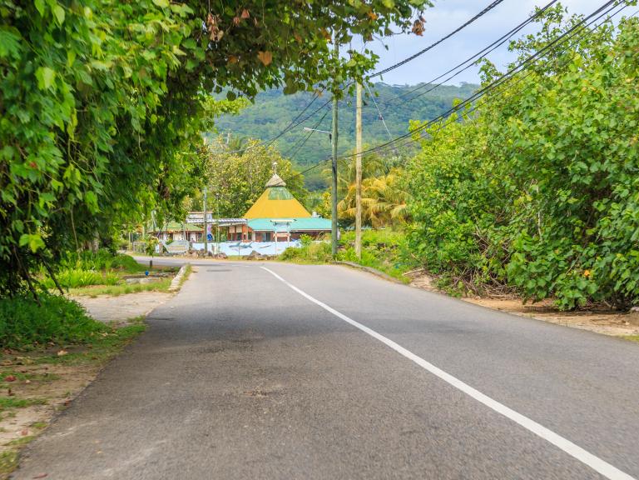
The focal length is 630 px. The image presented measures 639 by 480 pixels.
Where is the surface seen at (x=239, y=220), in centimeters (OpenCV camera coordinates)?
(-817, -199, 6360)

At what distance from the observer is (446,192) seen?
18.3m

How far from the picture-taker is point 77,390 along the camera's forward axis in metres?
6.09

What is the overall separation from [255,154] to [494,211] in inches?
2011

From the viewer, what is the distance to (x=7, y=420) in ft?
16.3

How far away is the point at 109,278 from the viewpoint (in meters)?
20.4

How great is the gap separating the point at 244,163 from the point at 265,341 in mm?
58977

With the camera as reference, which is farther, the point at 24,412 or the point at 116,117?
the point at 116,117

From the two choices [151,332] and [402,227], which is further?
[402,227]

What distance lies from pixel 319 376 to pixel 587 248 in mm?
7297

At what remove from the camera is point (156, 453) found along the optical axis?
159 inches

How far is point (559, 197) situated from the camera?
12146 millimetres

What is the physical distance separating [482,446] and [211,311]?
937 cm

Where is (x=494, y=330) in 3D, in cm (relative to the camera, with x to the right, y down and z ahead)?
(266, 138, 981)

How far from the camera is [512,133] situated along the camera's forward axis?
489 inches

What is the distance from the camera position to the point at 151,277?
24.0m

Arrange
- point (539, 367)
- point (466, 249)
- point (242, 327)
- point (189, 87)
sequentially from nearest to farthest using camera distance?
point (539, 367), point (189, 87), point (242, 327), point (466, 249)

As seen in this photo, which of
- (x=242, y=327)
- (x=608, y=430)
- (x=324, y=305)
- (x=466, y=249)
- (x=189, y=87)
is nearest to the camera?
(x=608, y=430)

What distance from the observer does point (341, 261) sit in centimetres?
3550

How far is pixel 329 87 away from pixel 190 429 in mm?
6197

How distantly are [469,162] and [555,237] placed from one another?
5.43m

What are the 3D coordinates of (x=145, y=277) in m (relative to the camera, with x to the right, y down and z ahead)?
(-6.89, 1.46, 24.53)

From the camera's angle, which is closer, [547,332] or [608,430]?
[608,430]
